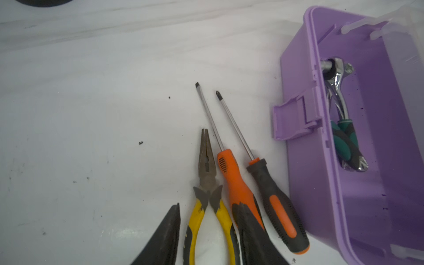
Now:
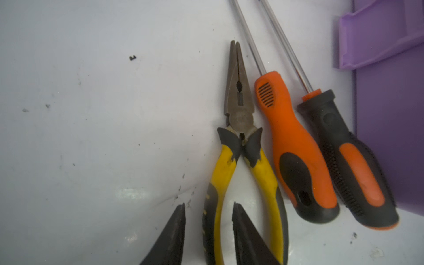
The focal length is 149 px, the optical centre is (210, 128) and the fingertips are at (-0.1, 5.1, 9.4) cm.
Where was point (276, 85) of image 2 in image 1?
[228, 159]
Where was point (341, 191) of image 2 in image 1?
[274, 227]
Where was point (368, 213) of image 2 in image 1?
[290, 242]
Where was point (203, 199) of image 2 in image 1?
[183, 237]
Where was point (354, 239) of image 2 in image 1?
[293, 263]
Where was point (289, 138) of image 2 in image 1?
[237, 193]
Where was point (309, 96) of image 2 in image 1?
[252, 162]
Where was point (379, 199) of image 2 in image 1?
[293, 232]
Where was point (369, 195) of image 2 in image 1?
[287, 230]
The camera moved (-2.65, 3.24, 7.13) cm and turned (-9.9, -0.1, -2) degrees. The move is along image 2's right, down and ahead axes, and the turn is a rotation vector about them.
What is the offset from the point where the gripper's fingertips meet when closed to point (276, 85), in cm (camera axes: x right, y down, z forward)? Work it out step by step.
Same point in image 1: (228, 159)
Lens distortion: small
Corrected for the turn = (228, 159) rotated by (9.9, 0.1, 2) degrees = (227, 133)
Disparity in x = 227 - 276 = -49 px
Pixels from centre = 227 - 210 = 17 px
Depth = (focal length * move right - pixels from centre * move ahead) / disparity = (149 * (-2.65) - 17 * 7.13) / (-49) = (-394.85 - 121.21) / (-49) = -516.06 / (-49) = 10.5 cm
Right of the camera = (x - centre x) * depth / focal length = (276 - 210) * 10.5 / 149 = 4.7 cm
Down from the camera = (y - centre y) * depth / focal length = (85 - 128) * 10.5 / 149 = -3.0 cm
From the fingertips = (right, down, depth) - fingertips = (4.7, -3.0, 10.5) - (-0.1, 5.1, 9.4) = (4.8, -8.1, 1.1) cm
Is that point where the fingertips would close? no
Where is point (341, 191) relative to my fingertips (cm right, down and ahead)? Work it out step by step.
Same point in image 1: (274, 227)
Lens distortion: small
Corrected for the turn = (274, 227) rotated by (9.9, 0.1, 2) degrees = (266, 195)
Disparity in x = 266 - 341 = -75 px
Pixels from centre = 266 - 210 = 56 px
Depth = (focal length * move right - pixels from centre * move ahead) / disparity = (149 * (-2.65) - 56 * 7.13) / (-75) = (-394.85 - 399.28) / (-75) = -794.13 / (-75) = 10.6 cm
Right of the camera ~ 9.4 cm
Down from the camera ~ 4.2 cm
From the fingertips = (right, down, depth) - fingertips = (9.4, 4.2, 10.6) - (-0.1, 5.1, 9.4) = (9.5, -0.9, 1.2) cm
Is that point where the fingertips would close? no
